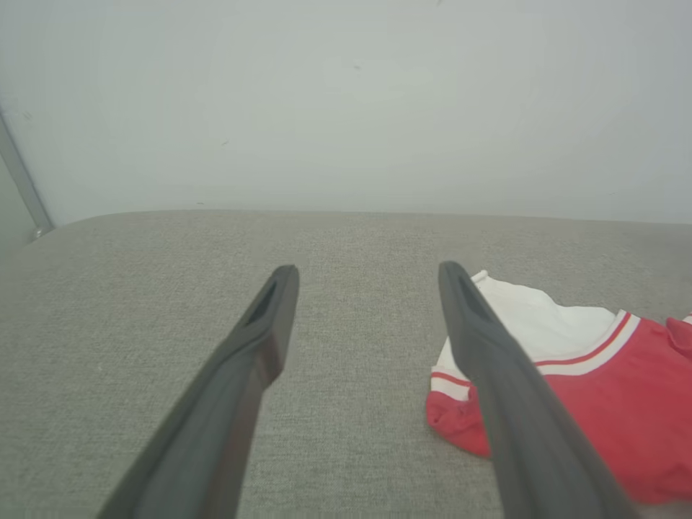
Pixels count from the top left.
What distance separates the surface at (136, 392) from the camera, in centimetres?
The depth is 23.3 cm.

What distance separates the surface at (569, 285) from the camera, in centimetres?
The depth is 31.0 cm.

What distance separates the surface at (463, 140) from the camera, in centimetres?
The depth is 55.5 cm.

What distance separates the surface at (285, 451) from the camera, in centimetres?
The depth is 19.9 cm.

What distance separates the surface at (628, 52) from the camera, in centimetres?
The depth is 47.1 cm.

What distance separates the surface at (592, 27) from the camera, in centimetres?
The depth is 45.8 cm.

